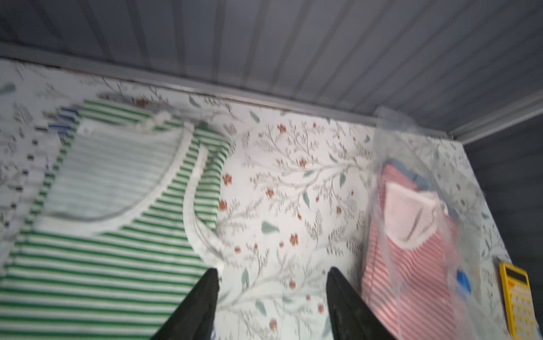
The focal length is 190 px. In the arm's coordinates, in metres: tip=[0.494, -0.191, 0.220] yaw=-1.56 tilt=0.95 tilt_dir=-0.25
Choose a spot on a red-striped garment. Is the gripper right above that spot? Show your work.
Red-striped garment: at (425, 318)
Spot straight below the gripper: (223, 269)
Gap right in the image ~ 0.326 m
Gap up in the image ~ -0.073 m
Image right, in the arm's axes = (cos(yaw), sin(yaw)) = (cos(-1.56), sin(-1.56)) = (0.011, -1.000)
Image up, in the arm's axes = (-sin(yaw), cos(yaw)) = (1.000, 0.011)
Move = gap right * image right + gap up * image up = 0.326 * (0.011, -1.000) + (-0.073) * (1.000, 0.011) = (-0.069, -0.327) m
New position = tip + move = (0.494, -0.191) + (-0.069, -0.327) = (0.425, -0.518) m
Distance to move = sqrt((-0.069)**2 + (-0.327)**2) = 0.334 m
Lined up (within 0.02 m)? 0.334 >= 0.02, so no
